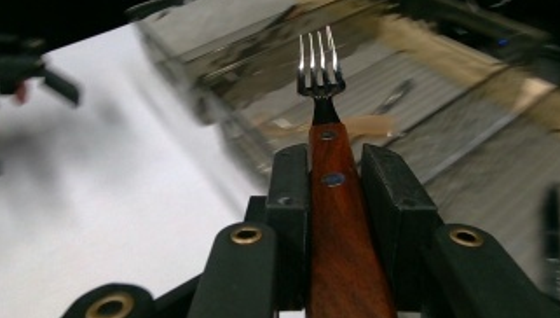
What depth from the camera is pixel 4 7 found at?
1.885 ft

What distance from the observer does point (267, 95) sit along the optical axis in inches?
14.50

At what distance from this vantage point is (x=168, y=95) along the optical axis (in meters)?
0.438

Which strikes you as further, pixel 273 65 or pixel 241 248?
pixel 273 65

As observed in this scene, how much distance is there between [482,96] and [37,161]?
1.366 ft

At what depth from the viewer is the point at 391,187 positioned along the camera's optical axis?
7.8cm

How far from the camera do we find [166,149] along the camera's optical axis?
1.233 feet

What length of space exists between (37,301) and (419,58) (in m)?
0.427

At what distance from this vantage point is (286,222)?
0.237 ft

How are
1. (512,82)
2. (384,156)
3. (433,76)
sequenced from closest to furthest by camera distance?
(384,156) → (512,82) → (433,76)

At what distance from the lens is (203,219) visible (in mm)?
313

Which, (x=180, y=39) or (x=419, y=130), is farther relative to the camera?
(x=180, y=39)

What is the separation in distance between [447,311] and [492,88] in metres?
0.278

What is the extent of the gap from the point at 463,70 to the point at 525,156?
0.385 ft

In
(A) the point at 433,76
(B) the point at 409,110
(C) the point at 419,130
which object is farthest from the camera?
(A) the point at 433,76

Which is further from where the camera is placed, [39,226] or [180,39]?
[180,39]

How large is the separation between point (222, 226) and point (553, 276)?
237 millimetres

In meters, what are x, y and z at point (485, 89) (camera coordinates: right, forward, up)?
(0.161, 0.286, 0.054)

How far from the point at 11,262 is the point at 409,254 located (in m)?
0.339

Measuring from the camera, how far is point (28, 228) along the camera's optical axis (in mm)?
331

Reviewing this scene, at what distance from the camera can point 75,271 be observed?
0.970ft

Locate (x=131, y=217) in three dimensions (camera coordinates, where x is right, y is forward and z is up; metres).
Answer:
(-0.124, 0.324, -0.049)

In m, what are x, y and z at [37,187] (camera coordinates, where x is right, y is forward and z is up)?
(-0.226, 0.362, -0.027)
